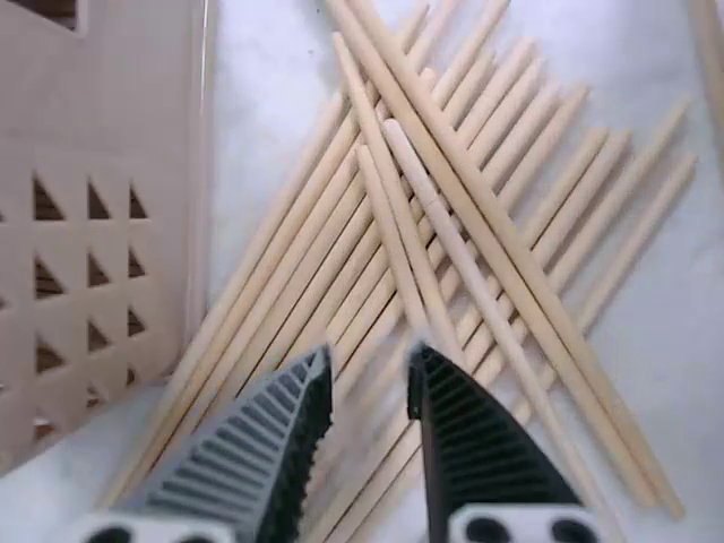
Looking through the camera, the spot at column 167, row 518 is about 8cm away.
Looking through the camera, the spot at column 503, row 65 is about 15cm away.
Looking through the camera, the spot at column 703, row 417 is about 15cm away.
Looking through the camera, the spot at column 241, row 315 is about 16cm away.
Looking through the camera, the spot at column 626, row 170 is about 14cm away.
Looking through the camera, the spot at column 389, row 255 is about 15cm away.
